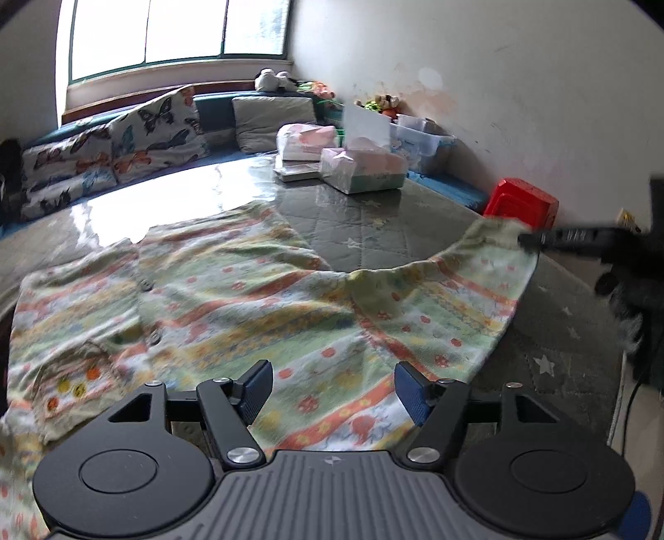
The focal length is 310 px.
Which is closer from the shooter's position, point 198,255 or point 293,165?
point 198,255

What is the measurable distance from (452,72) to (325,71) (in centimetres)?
119.7

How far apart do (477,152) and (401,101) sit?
0.647 meters

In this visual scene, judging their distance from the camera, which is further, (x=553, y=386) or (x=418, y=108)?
(x=418, y=108)

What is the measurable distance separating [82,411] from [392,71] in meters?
2.295

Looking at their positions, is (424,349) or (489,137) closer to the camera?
(424,349)

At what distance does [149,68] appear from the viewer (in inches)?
63.70

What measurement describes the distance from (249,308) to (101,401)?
0.137 meters

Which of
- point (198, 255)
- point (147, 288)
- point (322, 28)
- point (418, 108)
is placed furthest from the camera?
point (322, 28)

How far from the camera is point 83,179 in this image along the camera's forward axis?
3.637ft

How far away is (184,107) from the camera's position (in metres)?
1.425

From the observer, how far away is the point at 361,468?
5.6 centimetres

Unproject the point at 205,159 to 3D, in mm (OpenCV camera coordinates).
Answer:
(-760, -775, 1586)

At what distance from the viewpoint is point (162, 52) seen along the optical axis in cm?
167.5

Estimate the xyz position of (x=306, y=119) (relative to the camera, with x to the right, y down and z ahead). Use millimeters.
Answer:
(-203, -1197, 1920)

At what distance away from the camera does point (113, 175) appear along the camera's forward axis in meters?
1.251

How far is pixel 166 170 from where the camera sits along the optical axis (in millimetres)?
1425

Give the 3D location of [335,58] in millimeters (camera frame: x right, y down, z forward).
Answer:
(6, -1896, 1998)

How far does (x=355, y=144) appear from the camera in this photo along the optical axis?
453 millimetres

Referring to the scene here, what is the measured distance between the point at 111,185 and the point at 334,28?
206.8 cm

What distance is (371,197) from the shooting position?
46.3cm

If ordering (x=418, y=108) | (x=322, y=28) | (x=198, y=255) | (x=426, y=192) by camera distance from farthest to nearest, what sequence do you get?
(x=322, y=28)
(x=418, y=108)
(x=426, y=192)
(x=198, y=255)

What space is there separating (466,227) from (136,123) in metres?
1.769
